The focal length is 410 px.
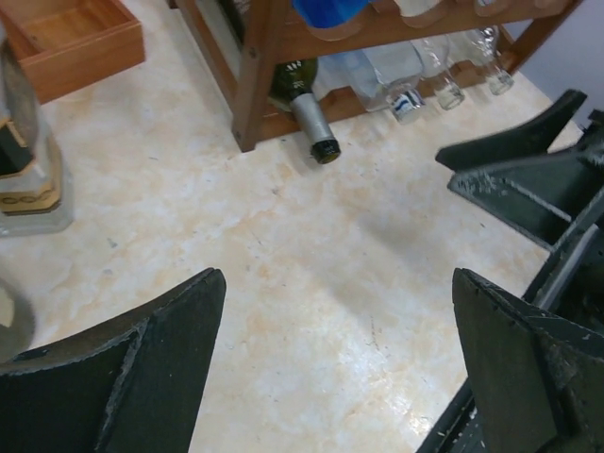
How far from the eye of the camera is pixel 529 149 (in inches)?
12.42

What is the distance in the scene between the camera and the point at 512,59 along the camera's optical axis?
550 mm

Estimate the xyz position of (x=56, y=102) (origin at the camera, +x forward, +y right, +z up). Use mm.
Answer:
(401, -230, 117)

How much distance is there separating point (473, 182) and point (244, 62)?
0.208 metres

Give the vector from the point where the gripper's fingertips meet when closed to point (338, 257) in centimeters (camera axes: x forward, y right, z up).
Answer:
(25.6, 2.4, -1.1)

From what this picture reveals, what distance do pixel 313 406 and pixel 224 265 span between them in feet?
0.475

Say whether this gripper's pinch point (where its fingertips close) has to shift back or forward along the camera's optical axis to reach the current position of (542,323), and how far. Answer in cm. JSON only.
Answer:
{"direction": "back", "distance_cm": 6.0}

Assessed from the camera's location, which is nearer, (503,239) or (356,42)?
(356,42)

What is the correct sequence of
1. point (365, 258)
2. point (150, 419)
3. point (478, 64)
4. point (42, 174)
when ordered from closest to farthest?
point (150, 419) < point (42, 174) < point (365, 258) < point (478, 64)

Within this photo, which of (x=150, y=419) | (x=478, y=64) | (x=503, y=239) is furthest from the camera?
(x=478, y=64)

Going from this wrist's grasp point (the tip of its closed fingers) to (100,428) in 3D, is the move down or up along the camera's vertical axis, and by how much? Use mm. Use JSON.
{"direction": "down", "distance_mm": 17}

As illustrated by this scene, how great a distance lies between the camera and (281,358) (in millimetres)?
354

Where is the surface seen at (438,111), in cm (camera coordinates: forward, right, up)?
(52.2, 18.0, 15.1)

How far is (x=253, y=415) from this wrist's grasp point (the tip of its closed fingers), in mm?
232

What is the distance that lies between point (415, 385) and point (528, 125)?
248mm

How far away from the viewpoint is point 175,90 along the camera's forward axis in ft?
1.435

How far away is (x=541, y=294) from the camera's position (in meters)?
0.442

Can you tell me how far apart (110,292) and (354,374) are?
21.8cm

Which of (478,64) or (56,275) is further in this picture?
(478,64)

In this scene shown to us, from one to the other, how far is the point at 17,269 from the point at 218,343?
166 mm

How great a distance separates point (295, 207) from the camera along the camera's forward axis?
416 mm

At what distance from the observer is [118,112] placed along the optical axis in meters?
0.412

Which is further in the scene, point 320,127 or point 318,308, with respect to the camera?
point 320,127

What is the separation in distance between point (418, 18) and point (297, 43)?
5.09 inches

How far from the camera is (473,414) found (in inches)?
14.53

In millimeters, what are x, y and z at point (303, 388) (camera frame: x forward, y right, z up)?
(348, 2, -138)

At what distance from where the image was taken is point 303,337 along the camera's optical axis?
1.199 ft
